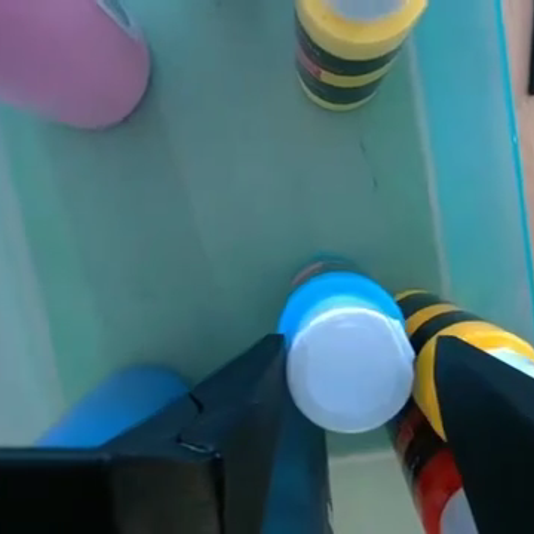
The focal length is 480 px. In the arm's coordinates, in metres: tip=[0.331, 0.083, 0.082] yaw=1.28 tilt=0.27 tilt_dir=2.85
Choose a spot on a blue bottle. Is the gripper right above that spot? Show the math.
Blue bottle: pixel (346, 361)
Spot straight below the gripper: (358, 355)
Error right in the picture ≈ -0.004 m
Error up in the picture ≈ 0.002 m
Picture right, in the arm's axes = (cos(yaw), sin(yaw)) = (cos(1.28), sin(1.28)) = (0.287, 0.958)
Picture up, in the arm's axes = (-sin(yaw), cos(yaw)) = (-0.958, 0.287)
Move = error right * picture right + error up * picture up = -0.004 * (0.287, 0.958) + 0.002 * (-0.958, 0.287) = (-0.003, -0.003) m
New position = tip + move = (0.331, 0.083) + (-0.003, -0.003) = (0.328, 0.080) m
Distance to move = sqrt((-0.003)^2 + (-0.003)^2) = 0.004 m
Lined up (within 0.02 m)? 0.004 < 0.02, so yes
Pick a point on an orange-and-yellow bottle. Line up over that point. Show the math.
Orange-and-yellow bottle: pixel (444, 322)
Spot straight below the gripper: (358, 355)
Error right in the picture ≈ 0.026 m
Error up in the picture ≈ 0.003 m
Picture right, in the arm's axes = (cos(yaw), sin(yaw)) = (cos(1.28), sin(1.28)) = (0.287, 0.958)
Picture up, in the arm's axes = (-sin(yaw), cos(yaw)) = (-0.958, 0.287)
Move = error right * picture right + error up * picture up = 0.026 * (0.287, 0.958) + 0.003 * (-0.958, 0.287) = (0.005, 0.026) m
New position = tip + move = (0.331, 0.083) + (0.005, 0.026) = (0.336, 0.109) m
Distance to move = sqrt(0.005^2 + 0.026^2) = 0.026 m
Lined up to begin with (within 0.02 m)? 0.026 >= 0.02, so no
